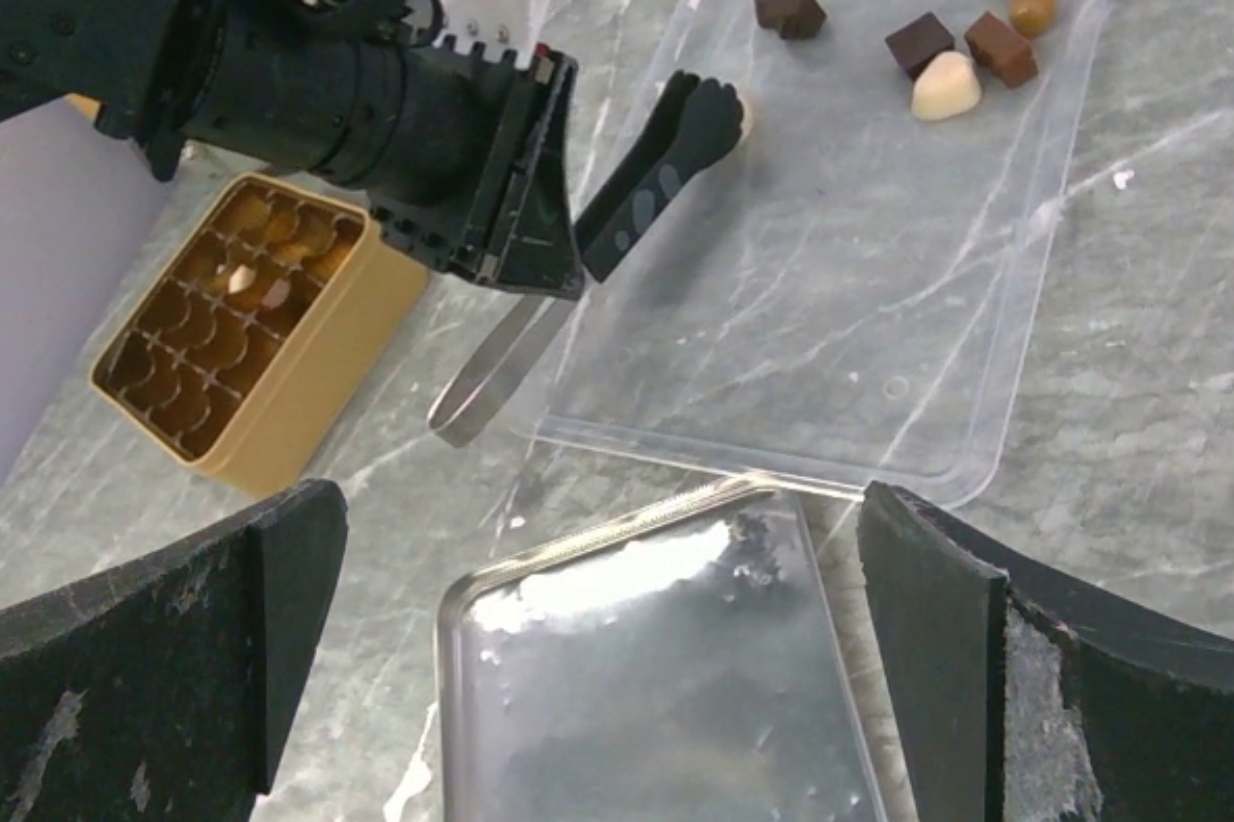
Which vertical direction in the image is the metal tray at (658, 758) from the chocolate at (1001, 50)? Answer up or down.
Down.
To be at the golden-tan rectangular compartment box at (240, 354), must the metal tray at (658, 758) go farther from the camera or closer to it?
Farther.
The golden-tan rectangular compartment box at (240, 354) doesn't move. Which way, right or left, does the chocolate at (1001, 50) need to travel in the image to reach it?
Left.
